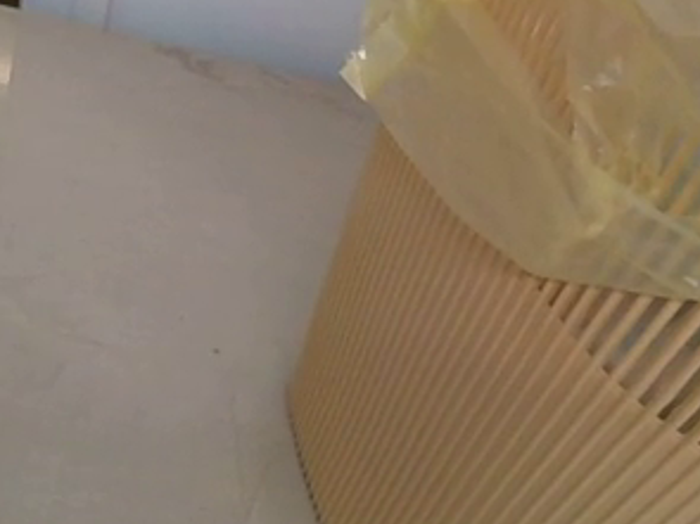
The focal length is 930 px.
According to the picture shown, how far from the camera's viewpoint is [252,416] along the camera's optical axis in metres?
0.45

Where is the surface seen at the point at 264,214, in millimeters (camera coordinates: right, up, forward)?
(-51, 28, 545)

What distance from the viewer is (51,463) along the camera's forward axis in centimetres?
39.3

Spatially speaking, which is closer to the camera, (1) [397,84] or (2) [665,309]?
(2) [665,309]

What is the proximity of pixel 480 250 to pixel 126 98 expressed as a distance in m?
0.37

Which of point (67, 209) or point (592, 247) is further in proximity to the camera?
point (67, 209)

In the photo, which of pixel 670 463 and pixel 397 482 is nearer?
pixel 670 463

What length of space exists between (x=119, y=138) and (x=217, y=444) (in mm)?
214

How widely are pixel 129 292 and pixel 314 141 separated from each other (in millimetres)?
192

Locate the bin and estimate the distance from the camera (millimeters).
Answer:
(523, 503), 286 millimeters

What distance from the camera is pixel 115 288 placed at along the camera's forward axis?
1.544 feet

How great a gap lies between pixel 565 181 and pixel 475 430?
0.336 feet

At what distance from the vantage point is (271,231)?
0.54 meters

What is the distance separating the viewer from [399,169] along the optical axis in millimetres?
319

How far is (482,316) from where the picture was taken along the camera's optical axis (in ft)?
0.92

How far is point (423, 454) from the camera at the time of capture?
1.071ft

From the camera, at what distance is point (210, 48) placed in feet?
2.20

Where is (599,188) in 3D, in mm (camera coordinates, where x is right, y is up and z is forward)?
(56, 17, 213)
